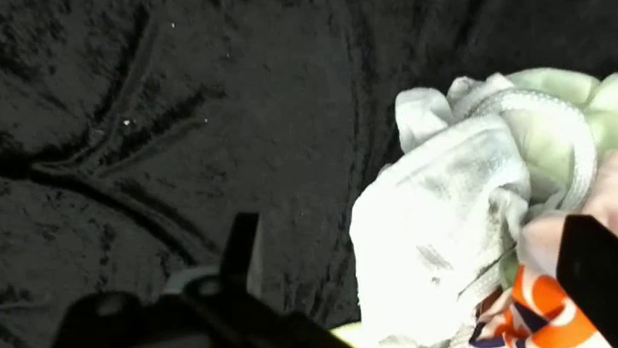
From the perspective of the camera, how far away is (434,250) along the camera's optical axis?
414mm

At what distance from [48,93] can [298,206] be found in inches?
9.73

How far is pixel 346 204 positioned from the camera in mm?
504

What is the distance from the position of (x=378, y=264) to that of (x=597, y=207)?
157 mm

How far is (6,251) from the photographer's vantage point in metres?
0.57

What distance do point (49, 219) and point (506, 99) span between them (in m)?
0.44

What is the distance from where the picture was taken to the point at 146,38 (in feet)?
1.53

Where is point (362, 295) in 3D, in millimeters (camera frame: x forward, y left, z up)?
(456, -43, -98)

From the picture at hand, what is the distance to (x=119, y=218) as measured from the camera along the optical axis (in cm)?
54.1

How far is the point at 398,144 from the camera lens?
0.48 metres

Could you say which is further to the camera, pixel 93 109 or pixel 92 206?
pixel 92 206

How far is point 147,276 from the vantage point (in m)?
0.56

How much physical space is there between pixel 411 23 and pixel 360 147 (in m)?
0.11

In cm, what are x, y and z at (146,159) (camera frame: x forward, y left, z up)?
(51.2, 15.0, 1.3)

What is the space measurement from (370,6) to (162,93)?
0.638 feet

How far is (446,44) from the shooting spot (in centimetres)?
43.9

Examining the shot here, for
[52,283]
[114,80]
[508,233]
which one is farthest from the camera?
[52,283]

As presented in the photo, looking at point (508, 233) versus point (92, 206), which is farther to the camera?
point (92, 206)

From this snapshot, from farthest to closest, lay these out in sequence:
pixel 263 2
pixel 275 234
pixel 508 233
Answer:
1. pixel 275 234
2. pixel 263 2
3. pixel 508 233

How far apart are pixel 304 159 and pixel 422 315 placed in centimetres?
16.3

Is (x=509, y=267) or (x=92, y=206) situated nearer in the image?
(x=509, y=267)

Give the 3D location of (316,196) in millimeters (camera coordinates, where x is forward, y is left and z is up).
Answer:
(505, -6, -20)

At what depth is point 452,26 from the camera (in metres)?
0.43
